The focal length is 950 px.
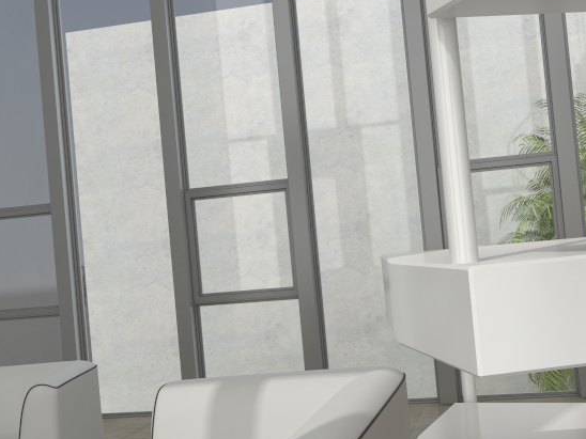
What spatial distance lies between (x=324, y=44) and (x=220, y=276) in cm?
182

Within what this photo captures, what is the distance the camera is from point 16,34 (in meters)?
7.24

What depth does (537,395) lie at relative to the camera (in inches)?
249

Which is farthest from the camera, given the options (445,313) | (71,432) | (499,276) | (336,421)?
(71,432)

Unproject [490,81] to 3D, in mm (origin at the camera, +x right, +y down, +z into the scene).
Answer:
(1339, -936, 6404)

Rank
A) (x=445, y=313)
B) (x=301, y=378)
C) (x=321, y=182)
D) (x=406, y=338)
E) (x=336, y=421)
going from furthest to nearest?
(x=321, y=182) → (x=301, y=378) → (x=336, y=421) → (x=406, y=338) → (x=445, y=313)

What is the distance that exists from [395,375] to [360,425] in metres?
0.78

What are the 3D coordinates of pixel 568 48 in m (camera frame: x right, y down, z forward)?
(1.83, -1.14, 6.28)

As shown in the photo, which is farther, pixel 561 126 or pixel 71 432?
pixel 561 126

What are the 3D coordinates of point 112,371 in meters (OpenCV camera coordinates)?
(-1.34, 1.13, 7.07)

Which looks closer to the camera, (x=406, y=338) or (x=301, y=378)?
(x=406, y=338)

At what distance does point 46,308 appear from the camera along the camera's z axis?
23.6ft

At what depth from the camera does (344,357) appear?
6.65 meters

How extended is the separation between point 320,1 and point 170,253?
6.94ft

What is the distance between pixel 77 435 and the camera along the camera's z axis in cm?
419

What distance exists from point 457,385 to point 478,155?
5.14 ft

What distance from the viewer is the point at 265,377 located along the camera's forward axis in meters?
3.53

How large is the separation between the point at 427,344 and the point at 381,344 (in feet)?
19.9

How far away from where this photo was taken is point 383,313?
6.59 m

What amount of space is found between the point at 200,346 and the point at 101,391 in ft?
2.82

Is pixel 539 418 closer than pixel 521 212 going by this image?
Yes

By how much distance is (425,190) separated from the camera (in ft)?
21.0

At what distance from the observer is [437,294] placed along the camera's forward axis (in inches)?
22.2
